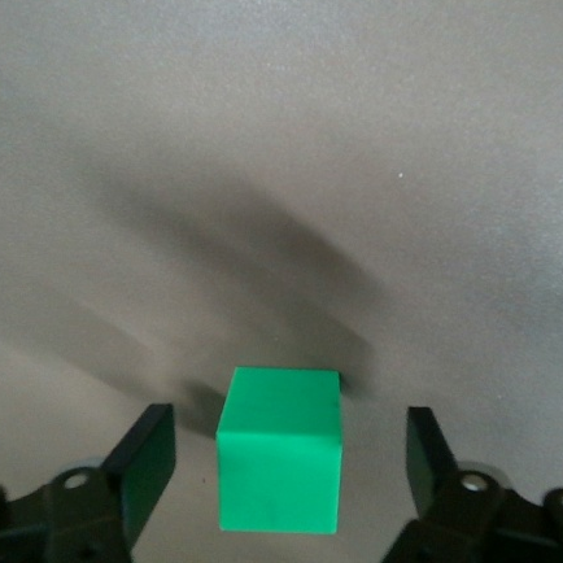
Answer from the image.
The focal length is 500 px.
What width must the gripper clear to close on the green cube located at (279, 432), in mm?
30 mm
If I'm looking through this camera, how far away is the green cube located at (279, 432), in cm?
12.2 cm
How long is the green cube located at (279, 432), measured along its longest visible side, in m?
0.044 m
